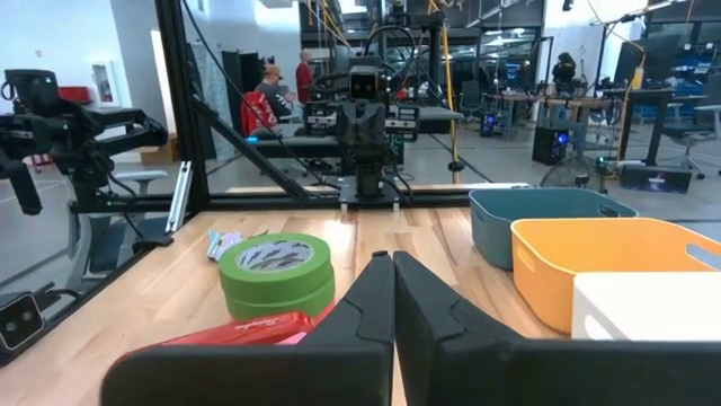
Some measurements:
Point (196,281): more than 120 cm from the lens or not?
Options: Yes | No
No
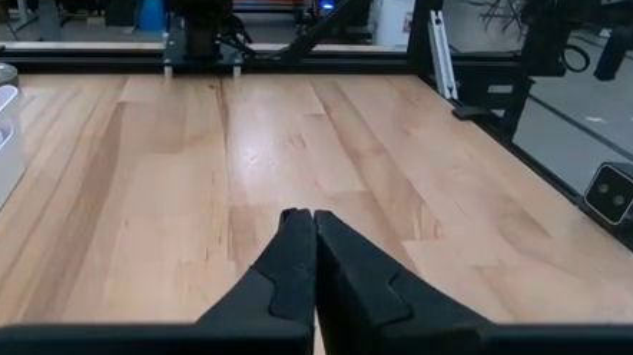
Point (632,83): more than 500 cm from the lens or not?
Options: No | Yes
No
